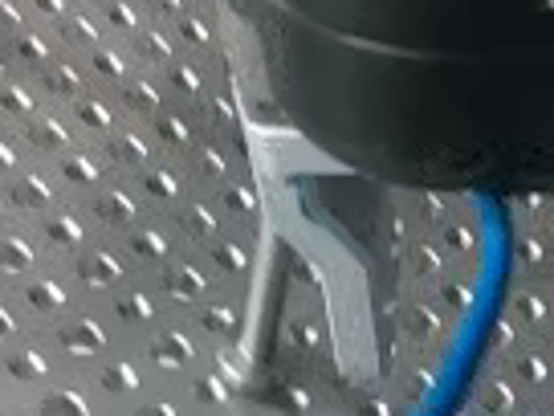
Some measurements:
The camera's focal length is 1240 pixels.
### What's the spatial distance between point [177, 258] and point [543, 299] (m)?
0.096 meters

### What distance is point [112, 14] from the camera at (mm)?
375 millimeters

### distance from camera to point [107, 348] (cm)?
30.1 centimeters

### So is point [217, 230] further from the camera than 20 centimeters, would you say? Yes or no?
yes

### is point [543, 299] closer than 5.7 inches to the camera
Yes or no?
no

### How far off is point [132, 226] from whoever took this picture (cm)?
32.5 centimeters

